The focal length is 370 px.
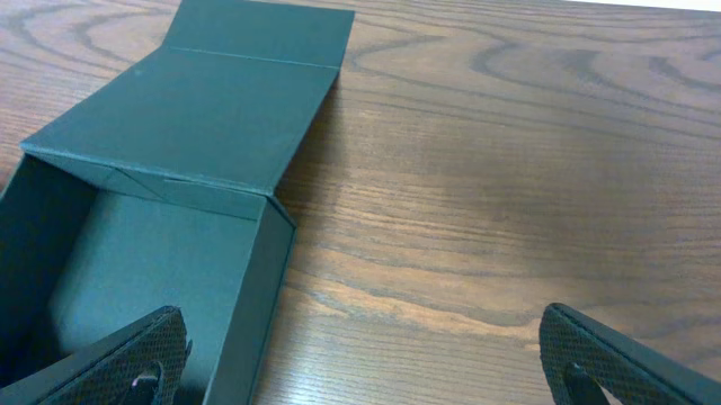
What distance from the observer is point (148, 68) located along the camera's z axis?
36.5cm

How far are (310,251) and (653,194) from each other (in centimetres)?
29.8

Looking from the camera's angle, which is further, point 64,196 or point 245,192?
point 64,196

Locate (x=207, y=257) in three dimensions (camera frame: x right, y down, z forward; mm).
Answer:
(-130, 49, 318)

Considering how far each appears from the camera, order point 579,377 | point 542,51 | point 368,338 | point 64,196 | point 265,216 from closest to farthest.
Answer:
1. point 579,377
2. point 265,216
3. point 368,338
4. point 64,196
5. point 542,51

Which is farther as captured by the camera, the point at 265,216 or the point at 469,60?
the point at 469,60

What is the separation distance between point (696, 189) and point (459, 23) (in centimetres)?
26.4

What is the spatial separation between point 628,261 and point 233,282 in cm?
32.5

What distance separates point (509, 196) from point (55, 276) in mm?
402

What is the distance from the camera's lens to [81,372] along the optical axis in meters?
0.067

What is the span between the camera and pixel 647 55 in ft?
1.160

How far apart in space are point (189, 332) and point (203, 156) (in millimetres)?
145

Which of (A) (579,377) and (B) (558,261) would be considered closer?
(A) (579,377)

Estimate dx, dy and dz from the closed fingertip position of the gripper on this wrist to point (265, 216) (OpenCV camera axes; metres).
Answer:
(-0.061, -0.024, 0.151)

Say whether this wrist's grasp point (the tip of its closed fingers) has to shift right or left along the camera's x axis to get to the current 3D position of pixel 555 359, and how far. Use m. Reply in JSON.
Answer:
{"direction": "right", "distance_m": 0.047}

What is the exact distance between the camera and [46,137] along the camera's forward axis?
27.8 cm

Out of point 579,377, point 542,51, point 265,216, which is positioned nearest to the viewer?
point 579,377

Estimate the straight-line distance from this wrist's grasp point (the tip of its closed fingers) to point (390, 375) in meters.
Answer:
0.210

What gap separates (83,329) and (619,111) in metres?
0.511

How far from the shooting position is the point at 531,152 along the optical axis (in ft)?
1.081

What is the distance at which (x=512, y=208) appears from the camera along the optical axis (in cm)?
31.4

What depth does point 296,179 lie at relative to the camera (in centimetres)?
33.6

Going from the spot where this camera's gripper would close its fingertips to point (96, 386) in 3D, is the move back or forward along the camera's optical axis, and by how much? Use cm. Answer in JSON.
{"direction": "back", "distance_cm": 2.5}

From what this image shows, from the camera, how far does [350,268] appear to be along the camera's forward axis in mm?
307

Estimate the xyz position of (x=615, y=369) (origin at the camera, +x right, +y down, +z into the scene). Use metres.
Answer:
(0.046, 0.030, 0.065)

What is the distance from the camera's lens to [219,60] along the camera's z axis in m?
0.383

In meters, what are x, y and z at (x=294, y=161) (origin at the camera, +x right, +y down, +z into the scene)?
(-0.058, -0.037, 0.342)
